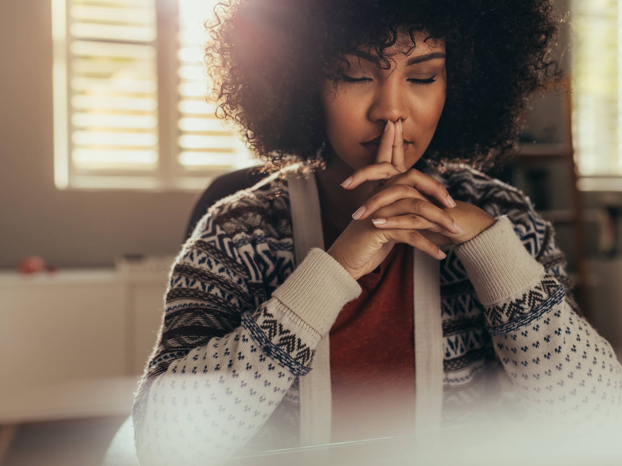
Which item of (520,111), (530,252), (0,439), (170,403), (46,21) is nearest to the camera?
(170,403)

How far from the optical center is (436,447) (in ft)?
1.55

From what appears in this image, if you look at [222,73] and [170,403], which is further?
[222,73]

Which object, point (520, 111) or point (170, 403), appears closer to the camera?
point (170, 403)

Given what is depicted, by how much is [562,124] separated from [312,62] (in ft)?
8.93

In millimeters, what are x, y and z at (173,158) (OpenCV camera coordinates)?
(-674, -366, 2613)

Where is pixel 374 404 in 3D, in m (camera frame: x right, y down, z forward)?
(0.09, 0.25, 0.77)

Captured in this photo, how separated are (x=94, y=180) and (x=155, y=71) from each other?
0.59 meters

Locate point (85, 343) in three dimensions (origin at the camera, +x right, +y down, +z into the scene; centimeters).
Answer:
(-86, 42, 204)

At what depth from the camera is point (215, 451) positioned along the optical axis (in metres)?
0.61

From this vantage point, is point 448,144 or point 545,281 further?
point 448,144

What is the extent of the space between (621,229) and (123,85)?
9.54 ft

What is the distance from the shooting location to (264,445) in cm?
76

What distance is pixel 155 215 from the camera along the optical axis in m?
2.54

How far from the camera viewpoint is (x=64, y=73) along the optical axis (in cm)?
244

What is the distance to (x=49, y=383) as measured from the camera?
2.02 meters

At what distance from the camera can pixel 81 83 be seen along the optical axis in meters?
2.46

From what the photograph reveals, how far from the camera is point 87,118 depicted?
2482 mm

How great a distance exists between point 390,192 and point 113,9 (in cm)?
231

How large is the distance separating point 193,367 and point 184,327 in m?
0.08

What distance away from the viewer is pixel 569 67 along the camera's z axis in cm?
315

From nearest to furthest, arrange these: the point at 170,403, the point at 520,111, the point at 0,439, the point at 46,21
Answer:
the point at 170,403 → the point at 520,111 → the point at 0,439 → the point at 46,21

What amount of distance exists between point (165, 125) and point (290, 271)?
2.00m
